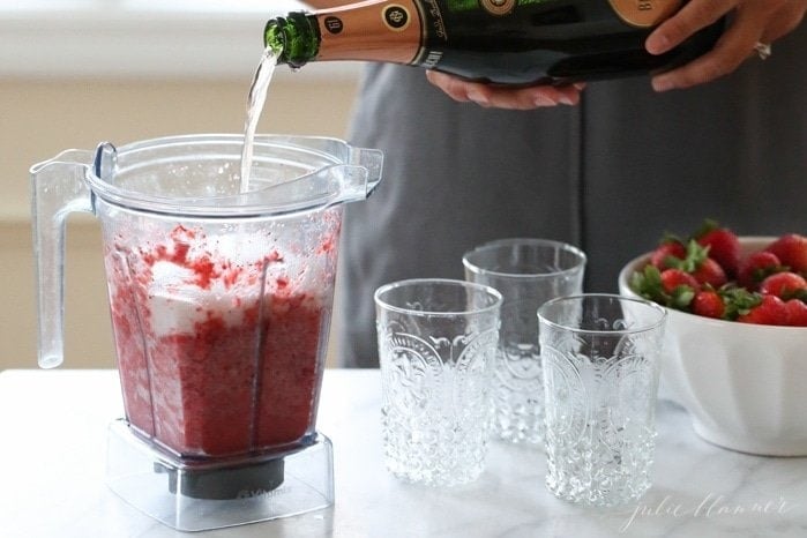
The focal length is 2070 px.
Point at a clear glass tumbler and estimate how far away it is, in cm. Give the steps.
Position in the image: (600, 396)
Edges: (598, 505), (600, 294)
Apparent span = sqrt((600 - 598)^2 + (505 - 294)^2) = 211 px
Real span: about 12.1 cm
Depth = focal length * real span / apparent span = 2070 * 12.1 / 211 = 118.7 cm
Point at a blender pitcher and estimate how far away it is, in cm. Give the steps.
Position in the image: (208, 294)
Edges: (194, 135), (232, 523)
Apparent span = sqrt((232 - 194)^2 + (523 - 135)^2) = 390 px
Real span: about 21.9 cm
Depth = focal length * real span / apparent span = 2070 * 21.9 / 390 = 116.2 cm
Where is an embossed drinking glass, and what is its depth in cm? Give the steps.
Position in the image: (435, 376)
Edges: (435, 485), (438, 279)
Apparent span = sqrt((438 - 435)^2 + (485 - 279)^2) = 206 px
Real span: about 12.1 cm
Depth = focal length * real span / apparent span = 2070 * 12.1 / 206 = 121.6 cm
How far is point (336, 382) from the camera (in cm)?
137.3
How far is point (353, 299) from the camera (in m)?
1.655
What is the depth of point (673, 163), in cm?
155.8
